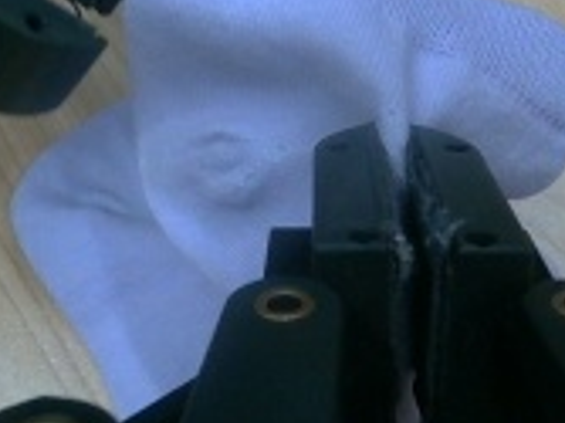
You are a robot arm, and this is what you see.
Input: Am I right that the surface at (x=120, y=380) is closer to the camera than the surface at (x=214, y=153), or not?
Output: no
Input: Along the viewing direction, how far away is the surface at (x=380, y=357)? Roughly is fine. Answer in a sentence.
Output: From where the picture was taken, the surface at (x=380, y=357) is about 3 in away.
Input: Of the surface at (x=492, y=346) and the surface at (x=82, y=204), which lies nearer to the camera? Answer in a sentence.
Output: Comparing the surface at (x=492, y=346) with the surface at (x=82, y=204), the nearer to the camera is the surface at (x=492, y=346).
